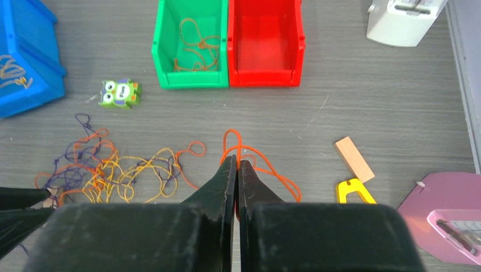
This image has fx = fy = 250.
Question: How wide is the owl block at (x=121, y=93) where the fingers would close on it?
Answer: 7 cm

Question: In three-dimensional space, how far apart are the red bin at (x=266, y=38) and the green bin at (x=189, y=59)?
Answer: 15 cm

Question: What is the distance between the camera and the green bin at (x=189, y=59)?
Answer: 47 cm

